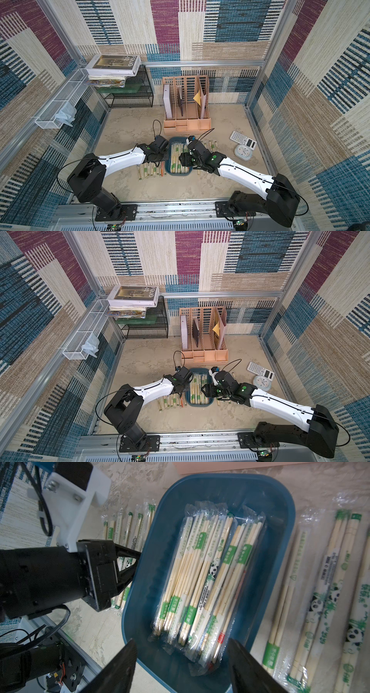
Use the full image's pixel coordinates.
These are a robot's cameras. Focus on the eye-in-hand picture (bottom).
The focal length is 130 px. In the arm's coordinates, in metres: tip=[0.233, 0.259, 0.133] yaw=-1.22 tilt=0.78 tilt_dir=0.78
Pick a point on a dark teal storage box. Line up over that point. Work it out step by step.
Dark teal storage box: pixel (290, 522)
Spot straight below the gripper: (210, 630)
Error right in the image ≈ 0.091 m
Error up in the image ≈ 0.103 m
Image right, in the arm's axes = (cos(yaw), sin(yaw)) = (cos(-1.22), sin(-1.22)) = (0.344, -0.939)
Image up, in the arm's axes = (-sin(yaw), cos(yaw)) = (0.939, 0.344)
Move = error right × image right + error up × image up = 0.091 × (0.344, -0.939) + 0.103 × (0.939, 0.344) = (0.128, -0.050) m
New position = tip + move = (0.233, 0.259) + (0.128, -0.050) = (0.361, 0.209) m
Length of the move = √(0.128² + (-0.050)²) = 0.137 m
Lined up before moving (within 0.02 m)? 0.137 ≥ 0.02, so no
